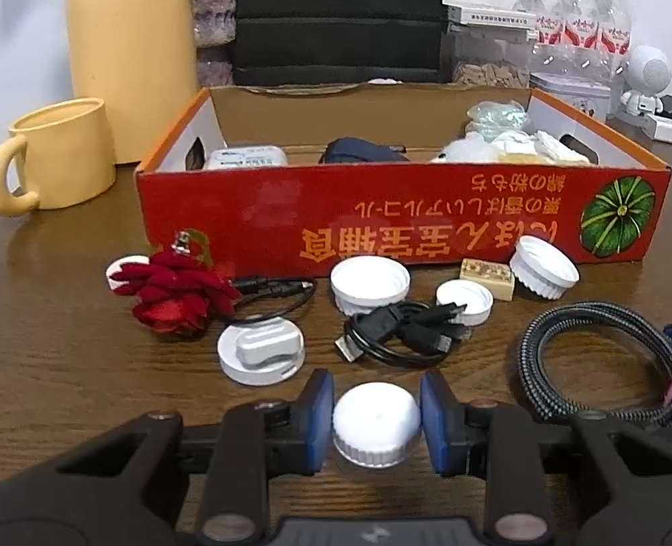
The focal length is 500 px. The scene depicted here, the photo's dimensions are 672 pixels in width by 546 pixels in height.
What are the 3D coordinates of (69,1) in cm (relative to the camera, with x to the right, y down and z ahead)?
(-27.2, -26.5, 38.8)

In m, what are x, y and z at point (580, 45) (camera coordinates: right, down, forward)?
(0.351, -0.333, 0.605)

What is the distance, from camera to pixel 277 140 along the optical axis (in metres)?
0.47

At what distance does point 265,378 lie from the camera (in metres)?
0.21

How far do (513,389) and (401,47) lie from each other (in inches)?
19.09

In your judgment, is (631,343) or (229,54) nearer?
(631,343)

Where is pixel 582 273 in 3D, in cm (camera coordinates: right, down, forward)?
(15.8, 0.0, 29.2)

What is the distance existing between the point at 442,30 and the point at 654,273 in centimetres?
40.8

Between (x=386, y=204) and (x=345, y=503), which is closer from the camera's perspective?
(x=345, y=503)

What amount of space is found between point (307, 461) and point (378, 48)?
56.5cm

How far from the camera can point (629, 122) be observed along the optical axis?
2.146ft

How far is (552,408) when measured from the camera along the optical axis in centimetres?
18.8

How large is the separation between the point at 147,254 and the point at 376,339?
0.17m

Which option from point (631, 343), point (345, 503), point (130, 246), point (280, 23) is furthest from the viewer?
point (280, 23)

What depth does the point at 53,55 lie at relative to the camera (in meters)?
0.66

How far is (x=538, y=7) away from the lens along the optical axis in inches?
23.24

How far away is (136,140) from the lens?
1.490 feet

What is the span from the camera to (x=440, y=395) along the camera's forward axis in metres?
0.12

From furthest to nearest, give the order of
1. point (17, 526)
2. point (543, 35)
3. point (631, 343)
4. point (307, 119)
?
point (543, 35) → point (307, 119) → point (631, 343) → point (17, 526)

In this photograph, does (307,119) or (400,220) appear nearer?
(400,220)

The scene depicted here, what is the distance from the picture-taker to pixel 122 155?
457 millimetres

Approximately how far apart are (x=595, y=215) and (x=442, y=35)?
390 millimetres

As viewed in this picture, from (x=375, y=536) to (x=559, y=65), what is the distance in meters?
0.73
